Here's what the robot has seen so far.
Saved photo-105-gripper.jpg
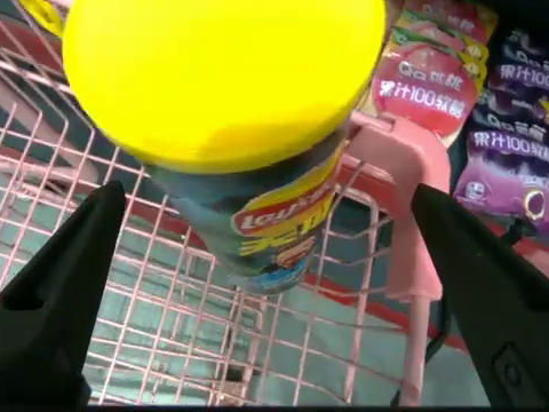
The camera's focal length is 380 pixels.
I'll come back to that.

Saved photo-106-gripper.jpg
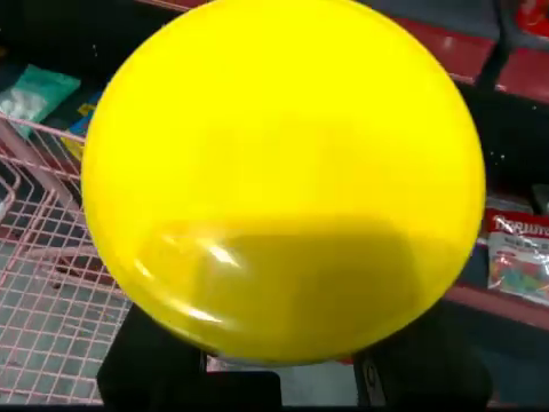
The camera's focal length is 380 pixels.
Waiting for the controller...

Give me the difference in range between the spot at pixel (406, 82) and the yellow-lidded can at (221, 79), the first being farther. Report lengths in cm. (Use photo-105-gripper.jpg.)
It's 33.7 cm deeper.

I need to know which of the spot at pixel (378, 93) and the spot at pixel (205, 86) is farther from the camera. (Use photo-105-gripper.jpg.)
The spot at pixel (378, 93) is the farther one.

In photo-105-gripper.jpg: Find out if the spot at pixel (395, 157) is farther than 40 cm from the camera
no

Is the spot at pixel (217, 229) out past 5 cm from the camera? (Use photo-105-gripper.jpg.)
yes

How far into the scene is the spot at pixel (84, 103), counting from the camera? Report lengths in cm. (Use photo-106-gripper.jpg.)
About 80.9 cm.

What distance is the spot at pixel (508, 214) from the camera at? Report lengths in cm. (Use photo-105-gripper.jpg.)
It's about 40.7 cm away.

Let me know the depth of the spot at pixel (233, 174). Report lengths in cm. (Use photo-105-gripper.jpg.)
It's 7.7 cm away.

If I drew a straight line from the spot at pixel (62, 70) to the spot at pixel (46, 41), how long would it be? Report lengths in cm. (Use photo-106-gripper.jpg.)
They're about 7.1 cm apart.

